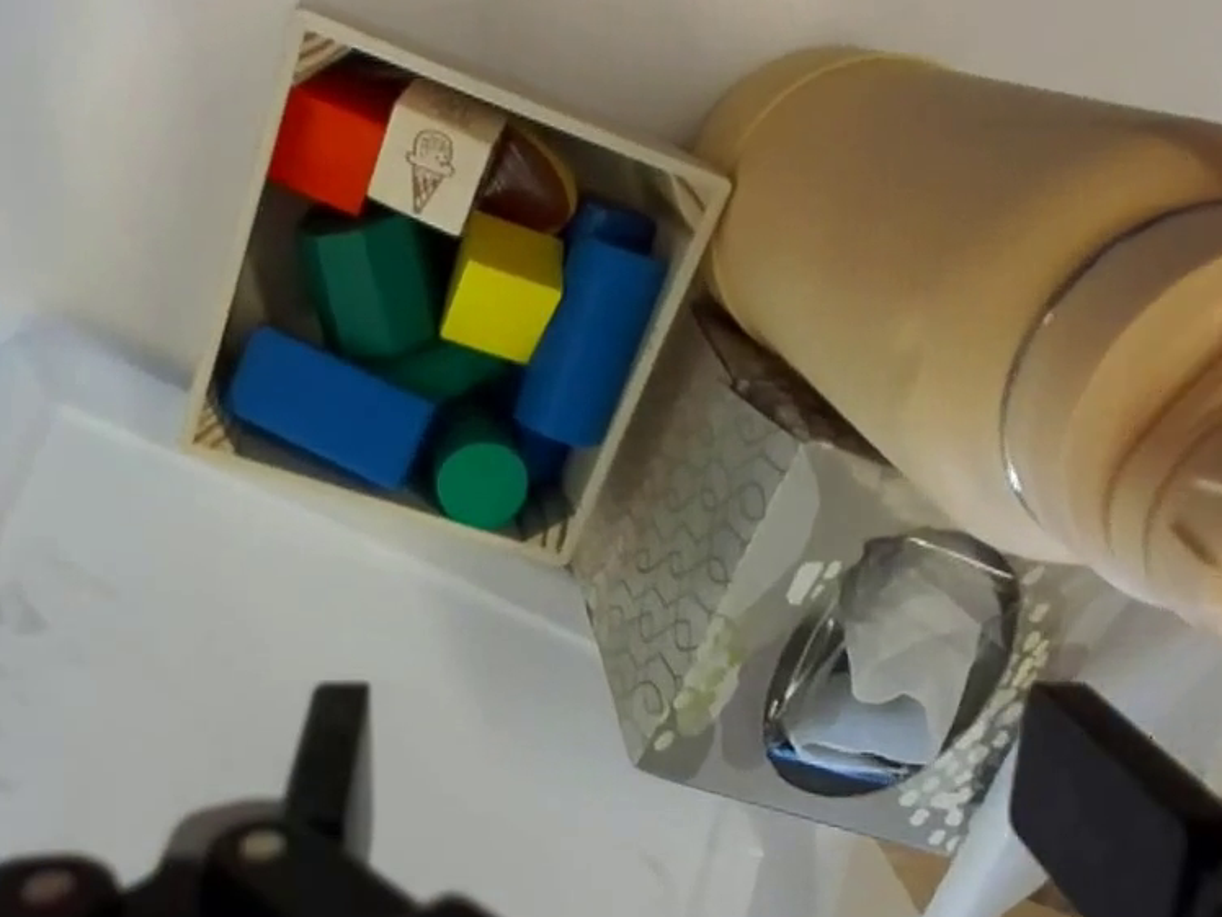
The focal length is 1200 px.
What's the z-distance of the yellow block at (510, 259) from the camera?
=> 35.8 centimetres
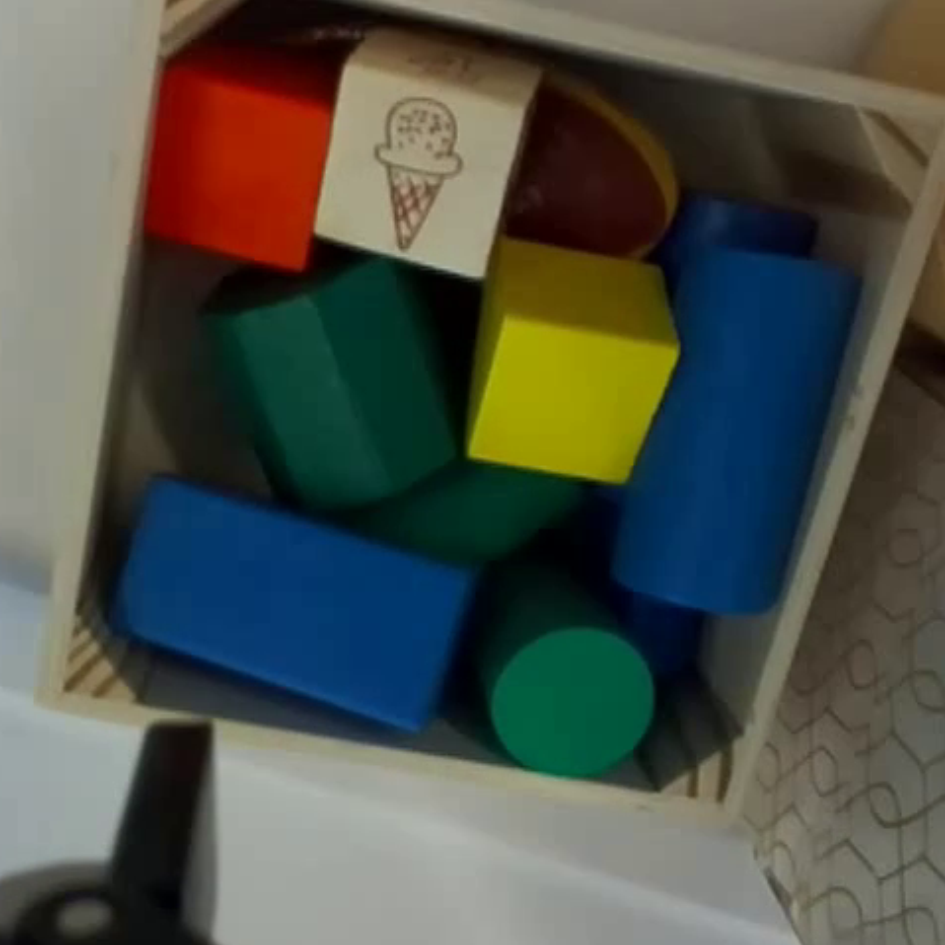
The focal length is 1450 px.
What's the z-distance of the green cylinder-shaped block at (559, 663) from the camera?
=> 25.6 centimetres
